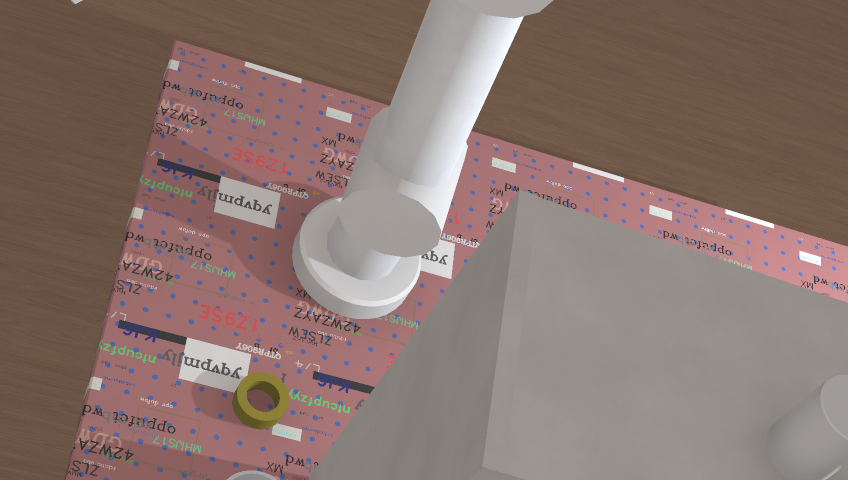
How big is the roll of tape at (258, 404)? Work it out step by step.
True span ≈ 5.4 cm
Edges: (248, 425), (273, 375)
Span in the image = √((273 − 248)² + (425 − 375)²) = 56 px
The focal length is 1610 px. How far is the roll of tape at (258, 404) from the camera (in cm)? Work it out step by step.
Distance from the camera = focal length × true span / span in the image = 1610 × 5.4 / 56 = 155.2 cm
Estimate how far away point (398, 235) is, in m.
1.49
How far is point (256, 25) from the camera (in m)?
2.91
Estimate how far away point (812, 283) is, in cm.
185.0
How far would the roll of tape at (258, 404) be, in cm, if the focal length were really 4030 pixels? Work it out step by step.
Distance from the camera = focal length × true span / span in the image = 4030 × 5.4 / 56 = 388.6 cm
